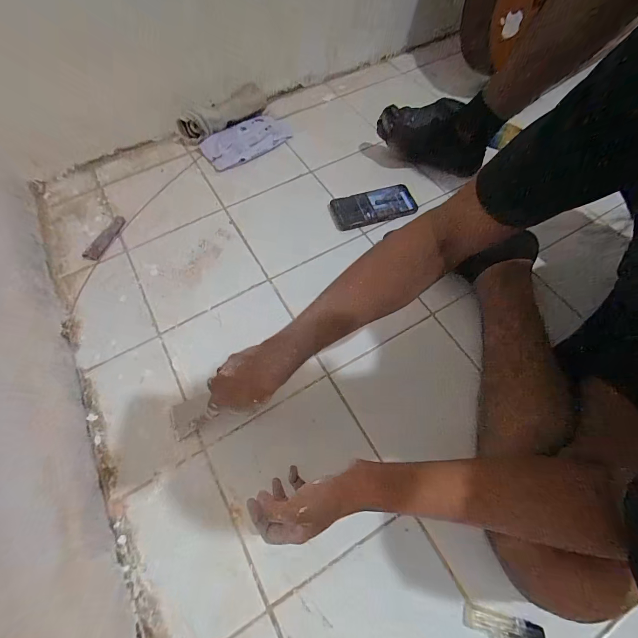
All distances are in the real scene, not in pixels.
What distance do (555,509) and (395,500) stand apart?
14.7cm

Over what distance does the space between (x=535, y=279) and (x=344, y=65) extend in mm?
760

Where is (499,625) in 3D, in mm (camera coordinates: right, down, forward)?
(200, 340, 356)

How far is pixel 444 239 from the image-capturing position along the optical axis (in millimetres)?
353

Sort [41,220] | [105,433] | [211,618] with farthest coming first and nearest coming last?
[41,220] > [105,433] > [211,618]

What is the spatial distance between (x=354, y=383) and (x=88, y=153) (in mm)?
820

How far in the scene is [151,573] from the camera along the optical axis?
0.385 metres

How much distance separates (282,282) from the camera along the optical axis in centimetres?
55.3

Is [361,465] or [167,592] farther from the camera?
[167,592]

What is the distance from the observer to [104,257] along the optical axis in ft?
1.968

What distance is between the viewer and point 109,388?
483mm

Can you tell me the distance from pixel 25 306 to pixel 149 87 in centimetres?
48.8

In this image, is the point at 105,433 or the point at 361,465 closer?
the point at 361,465

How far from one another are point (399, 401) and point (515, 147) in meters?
0.337

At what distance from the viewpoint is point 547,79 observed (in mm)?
637

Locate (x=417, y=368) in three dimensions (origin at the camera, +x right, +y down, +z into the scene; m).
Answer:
(0.153, 0.077, 0.496)

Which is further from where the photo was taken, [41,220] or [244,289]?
[41,220]

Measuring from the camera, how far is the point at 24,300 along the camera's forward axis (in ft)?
1.597

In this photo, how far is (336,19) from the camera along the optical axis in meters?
0.691

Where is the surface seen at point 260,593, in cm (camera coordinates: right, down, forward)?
(-6.9, 32.1, 37.5)

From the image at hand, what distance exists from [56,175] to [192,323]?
0.528 meters

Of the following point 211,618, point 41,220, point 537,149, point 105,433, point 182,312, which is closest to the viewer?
point 537,149

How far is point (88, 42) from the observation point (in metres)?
0.569
